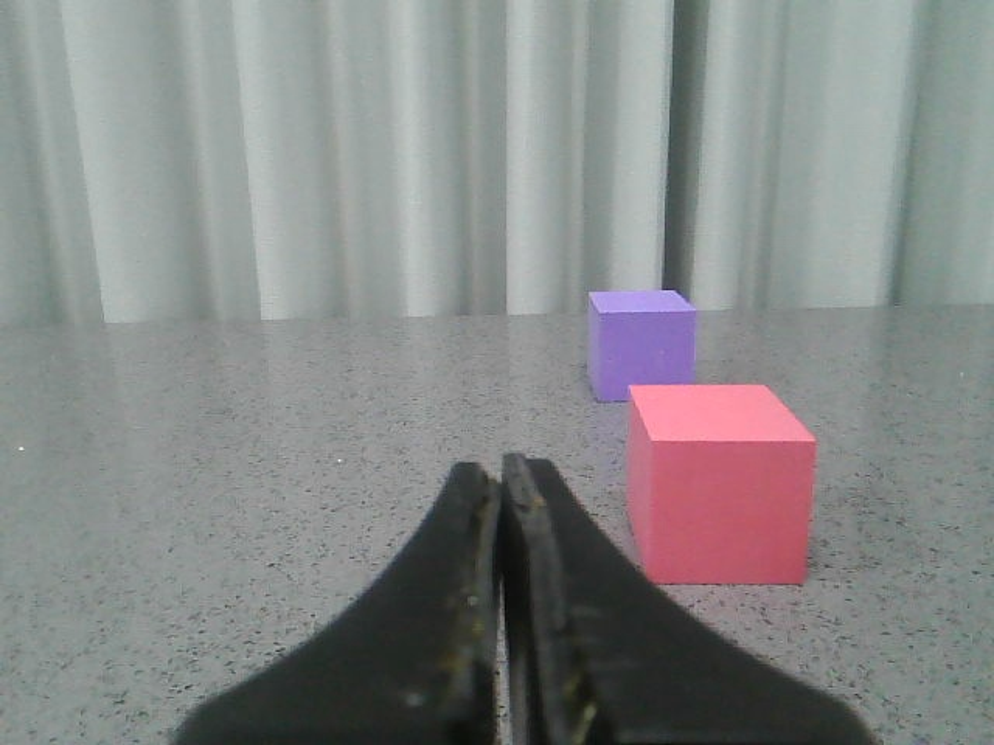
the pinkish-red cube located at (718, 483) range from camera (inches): 11.2
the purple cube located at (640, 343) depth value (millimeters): 479
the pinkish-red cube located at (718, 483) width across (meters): 0.076
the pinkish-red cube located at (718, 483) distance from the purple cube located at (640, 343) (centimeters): 20.1
